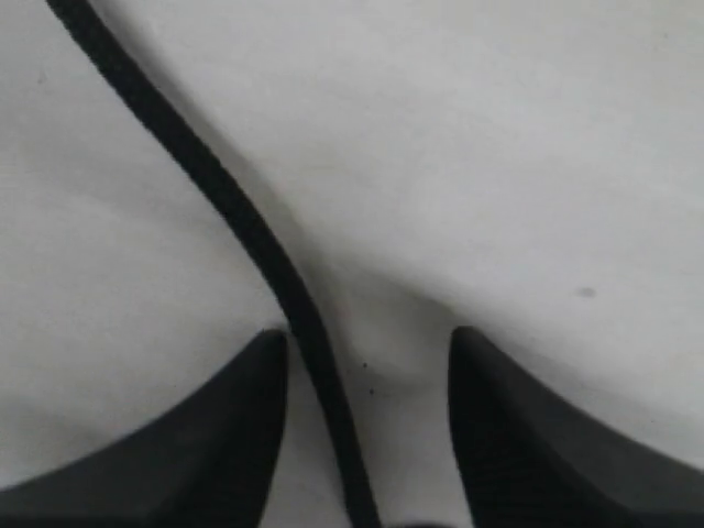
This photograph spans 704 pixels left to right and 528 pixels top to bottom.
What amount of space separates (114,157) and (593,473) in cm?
11.0

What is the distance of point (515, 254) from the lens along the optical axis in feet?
0.427

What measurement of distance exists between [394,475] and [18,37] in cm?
13.3

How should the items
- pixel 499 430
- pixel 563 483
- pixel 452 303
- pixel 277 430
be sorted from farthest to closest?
pixel 452 303 → pixel 277 430 → pixel 499 430 → pixel 563 483

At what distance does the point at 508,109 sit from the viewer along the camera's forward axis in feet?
0.410

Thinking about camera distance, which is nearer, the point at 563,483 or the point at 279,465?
the point at 563,483

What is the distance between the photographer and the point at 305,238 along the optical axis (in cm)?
12.7

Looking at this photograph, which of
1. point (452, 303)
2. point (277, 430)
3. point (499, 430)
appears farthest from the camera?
point (452, 303)

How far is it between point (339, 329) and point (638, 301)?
73 millimetres

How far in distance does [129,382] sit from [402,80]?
0.095 meters

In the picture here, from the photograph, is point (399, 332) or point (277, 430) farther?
point (399, 332)

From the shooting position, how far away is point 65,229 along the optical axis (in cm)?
12.4

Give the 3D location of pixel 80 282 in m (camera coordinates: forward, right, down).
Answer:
(0.126, -0.062, 0.009)

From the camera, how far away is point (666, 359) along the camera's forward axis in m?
0.136

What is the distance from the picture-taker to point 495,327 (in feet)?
0.435

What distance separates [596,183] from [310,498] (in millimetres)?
104

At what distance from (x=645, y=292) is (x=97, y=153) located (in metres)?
0.133

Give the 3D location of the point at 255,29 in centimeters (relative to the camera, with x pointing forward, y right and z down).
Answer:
(12.0, -2.1, -4.7)

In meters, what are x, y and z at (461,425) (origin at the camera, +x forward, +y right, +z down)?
(0.108, 0.022, 0.036)

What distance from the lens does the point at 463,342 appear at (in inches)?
4.27

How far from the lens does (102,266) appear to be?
0.126m

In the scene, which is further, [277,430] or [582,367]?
[582,367]

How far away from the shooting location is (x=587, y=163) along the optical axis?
12.8 centimetres
